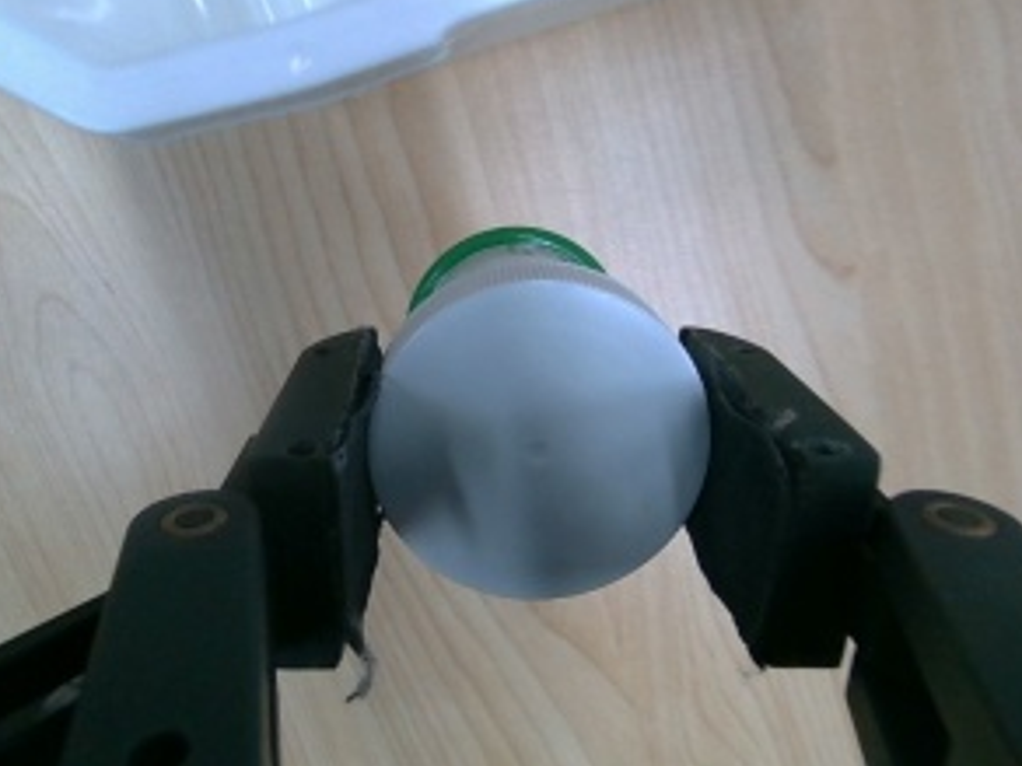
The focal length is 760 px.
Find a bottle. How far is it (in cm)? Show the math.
Position in the image: (537, 417)
Edges: (408, 544), (646, 307)
Span in pixels = sqrt((646 - 408)**2 + (544 - 307)**2) = 336 px
Physical span ~ 3.9 cm
Depth = focal length * physical span / span in pixels = 760 * 3.9 / 336 = 8.8 cm
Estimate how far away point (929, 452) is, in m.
0.237
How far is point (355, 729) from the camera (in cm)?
25.7
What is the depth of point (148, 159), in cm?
20.6
